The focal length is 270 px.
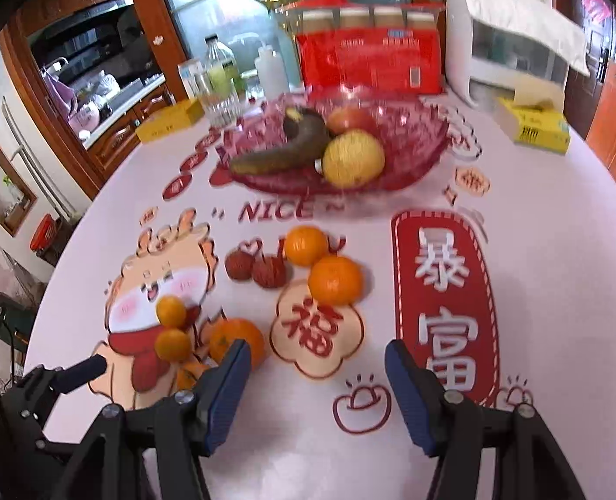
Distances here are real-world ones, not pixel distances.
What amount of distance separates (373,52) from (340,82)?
0.089 meters

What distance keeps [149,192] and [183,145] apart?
14.5cm

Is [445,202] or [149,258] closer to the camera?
[445,202]

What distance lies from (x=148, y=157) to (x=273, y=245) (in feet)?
1.514

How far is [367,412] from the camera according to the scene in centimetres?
16.9

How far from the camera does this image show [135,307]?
0.880ft

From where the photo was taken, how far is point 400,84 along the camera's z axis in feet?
1.425

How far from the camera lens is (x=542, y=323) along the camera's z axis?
0.563ft

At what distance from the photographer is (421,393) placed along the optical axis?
2.84 inches

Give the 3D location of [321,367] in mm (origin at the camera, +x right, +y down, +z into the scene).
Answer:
(10, 93, 197)

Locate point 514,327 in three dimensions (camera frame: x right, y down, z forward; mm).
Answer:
(184, 65, 179)

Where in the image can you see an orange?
(334,279)

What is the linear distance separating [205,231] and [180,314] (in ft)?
0.389

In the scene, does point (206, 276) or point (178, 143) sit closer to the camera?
point (206, 276)

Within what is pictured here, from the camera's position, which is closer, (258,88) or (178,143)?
(178,143)

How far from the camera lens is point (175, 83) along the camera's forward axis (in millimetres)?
593

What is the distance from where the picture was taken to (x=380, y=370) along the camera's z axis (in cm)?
18.7

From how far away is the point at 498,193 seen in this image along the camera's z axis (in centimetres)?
27.0

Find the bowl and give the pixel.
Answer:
[430, 139]
